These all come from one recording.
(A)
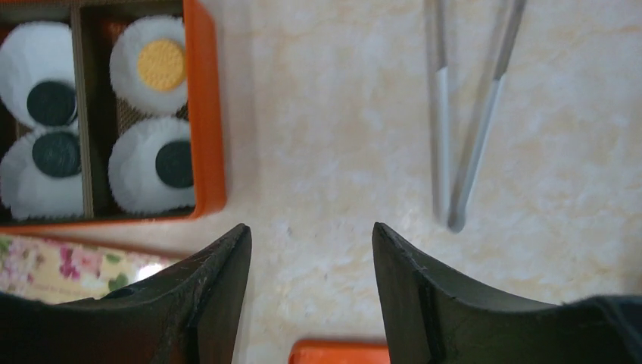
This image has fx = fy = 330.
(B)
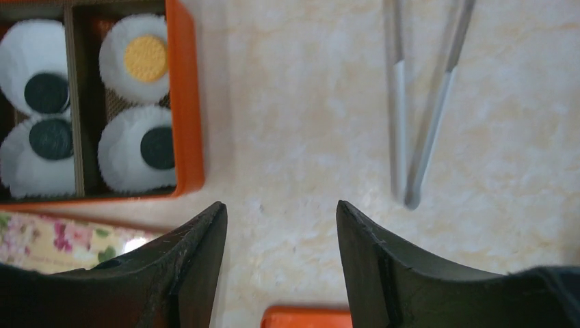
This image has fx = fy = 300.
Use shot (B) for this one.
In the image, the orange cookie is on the left.
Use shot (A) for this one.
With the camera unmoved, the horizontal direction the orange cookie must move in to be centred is right.
